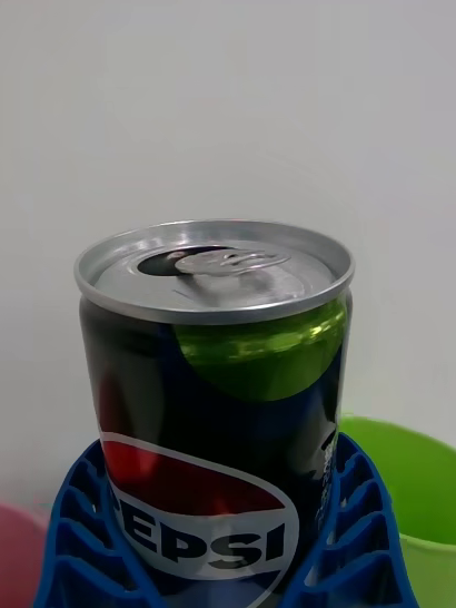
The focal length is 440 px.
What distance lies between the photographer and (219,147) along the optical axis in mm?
292

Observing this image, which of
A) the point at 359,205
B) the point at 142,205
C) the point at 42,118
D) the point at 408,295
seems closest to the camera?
the point at 42,118

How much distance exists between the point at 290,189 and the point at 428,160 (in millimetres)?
158

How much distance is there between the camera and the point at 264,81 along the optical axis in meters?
0.296

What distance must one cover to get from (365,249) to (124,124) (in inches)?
9.22

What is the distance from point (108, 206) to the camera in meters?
0.266

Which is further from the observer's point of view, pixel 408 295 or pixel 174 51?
pixel 408 295

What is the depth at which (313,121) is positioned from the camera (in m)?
0.323

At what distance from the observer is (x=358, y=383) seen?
1.441 ft

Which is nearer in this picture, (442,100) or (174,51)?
(174,51)

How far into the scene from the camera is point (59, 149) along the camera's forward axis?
9.63 inches

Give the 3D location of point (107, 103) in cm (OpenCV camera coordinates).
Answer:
(-7.0, -11.7, 25.0)

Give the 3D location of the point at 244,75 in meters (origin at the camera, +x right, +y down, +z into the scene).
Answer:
(0.011, -0.153, 0.287)

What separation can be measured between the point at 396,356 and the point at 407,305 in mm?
56

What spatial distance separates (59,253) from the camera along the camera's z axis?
26.0 centimetres

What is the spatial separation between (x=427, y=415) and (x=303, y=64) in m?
0.419

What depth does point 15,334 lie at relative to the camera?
0.262 meters

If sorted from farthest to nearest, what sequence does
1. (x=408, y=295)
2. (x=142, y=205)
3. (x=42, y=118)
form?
(x=408, y=295)
(x=142, y=205)
(x=42, y=118)

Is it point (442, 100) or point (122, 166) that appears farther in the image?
point (442, 100)

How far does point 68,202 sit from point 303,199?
0.175 m

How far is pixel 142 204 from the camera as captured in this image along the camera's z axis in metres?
0.277

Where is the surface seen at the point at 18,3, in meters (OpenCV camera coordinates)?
(-0.108, -0.155, 0.219)

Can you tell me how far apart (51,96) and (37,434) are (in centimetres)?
20.8
